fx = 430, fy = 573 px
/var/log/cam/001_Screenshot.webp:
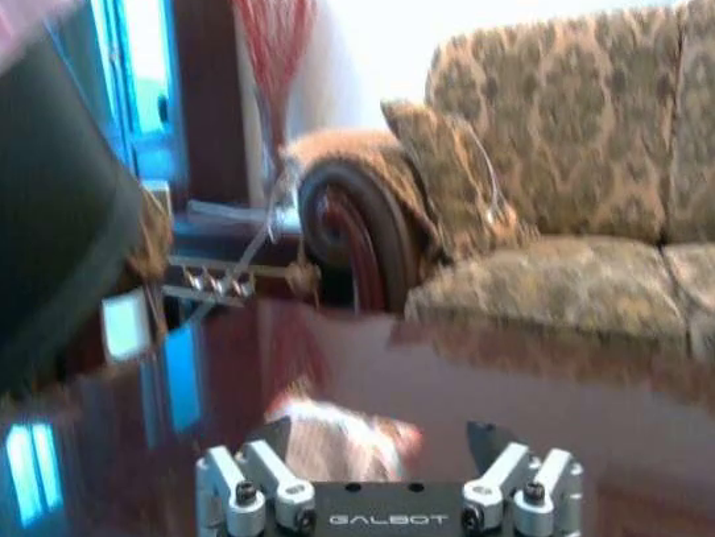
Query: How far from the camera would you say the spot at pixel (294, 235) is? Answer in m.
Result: Estimated at 1.26 m.
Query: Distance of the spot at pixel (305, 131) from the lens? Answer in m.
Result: I'd estimate 2.20 m.
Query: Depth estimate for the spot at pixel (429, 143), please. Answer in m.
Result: 1.13 m.
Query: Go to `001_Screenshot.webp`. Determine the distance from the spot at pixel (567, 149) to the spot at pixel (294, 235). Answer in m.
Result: roughly 0.84 m
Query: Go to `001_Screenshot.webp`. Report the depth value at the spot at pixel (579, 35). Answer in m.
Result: The camera is 1.32 m from the spot at pixel (579, 35).
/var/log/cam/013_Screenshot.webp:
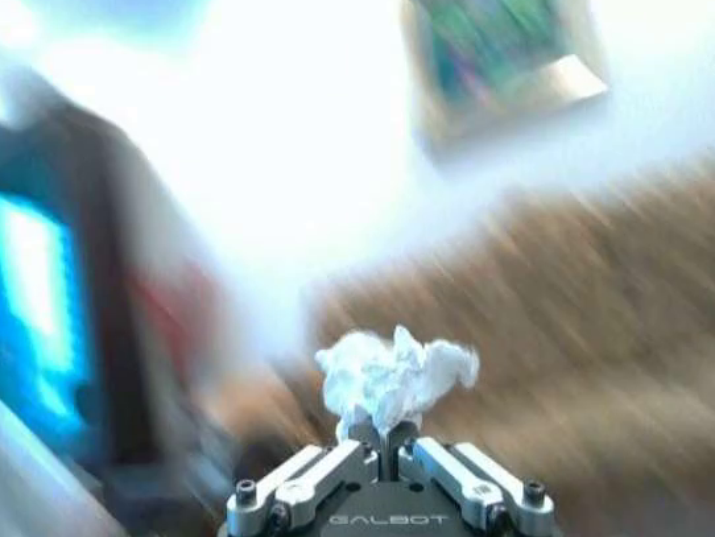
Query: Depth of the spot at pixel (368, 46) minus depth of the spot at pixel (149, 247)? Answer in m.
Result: Roughly -0.39 m.
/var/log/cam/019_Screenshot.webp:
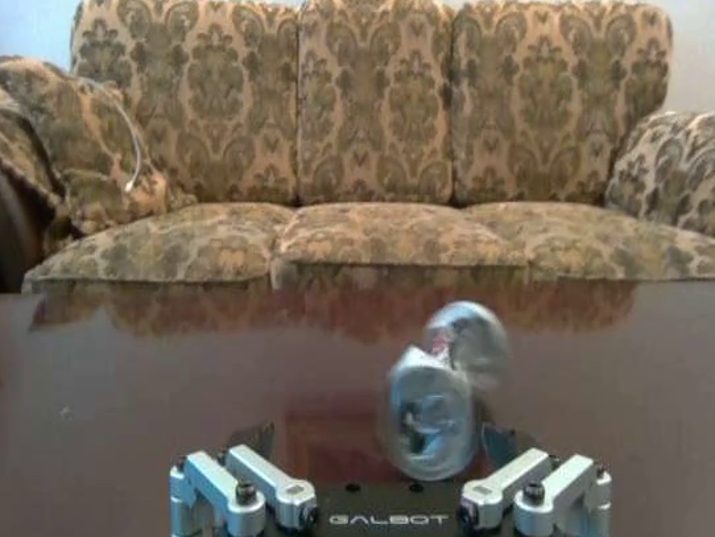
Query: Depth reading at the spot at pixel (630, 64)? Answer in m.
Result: It's roughly 1.47 m from the lens.
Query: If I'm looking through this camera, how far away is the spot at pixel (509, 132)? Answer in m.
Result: About 1.45 m from the camera.
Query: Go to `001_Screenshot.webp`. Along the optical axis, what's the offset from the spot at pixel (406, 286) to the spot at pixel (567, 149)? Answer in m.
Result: 0.28 m more distance.
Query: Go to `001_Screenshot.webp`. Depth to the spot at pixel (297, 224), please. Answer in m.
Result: I'd estimate 1.30 m.
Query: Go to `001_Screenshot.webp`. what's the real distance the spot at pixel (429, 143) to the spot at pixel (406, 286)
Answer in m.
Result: That's roughly 0.30 m.
